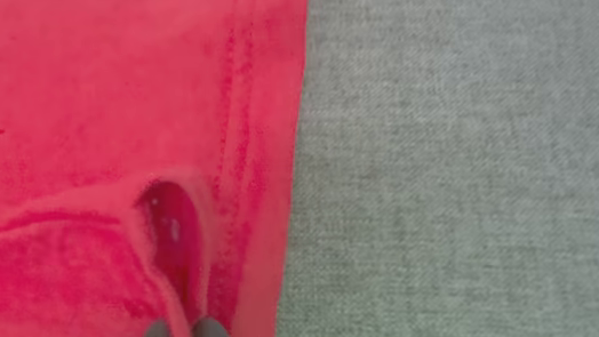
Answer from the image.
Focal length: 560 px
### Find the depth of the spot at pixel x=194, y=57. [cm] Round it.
Around 14 centimeters.

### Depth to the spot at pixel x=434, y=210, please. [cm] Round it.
The camera is 13 centimeters from the spot at pixel x=434, y=210.

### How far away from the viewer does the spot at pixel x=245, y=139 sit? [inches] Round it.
It's 5 inches away.

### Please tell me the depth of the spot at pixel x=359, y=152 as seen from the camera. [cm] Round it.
Around 14 centimeters.

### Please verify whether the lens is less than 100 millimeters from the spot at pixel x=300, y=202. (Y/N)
N

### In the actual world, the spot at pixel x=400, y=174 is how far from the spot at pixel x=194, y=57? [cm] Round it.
approx 6 centimeters

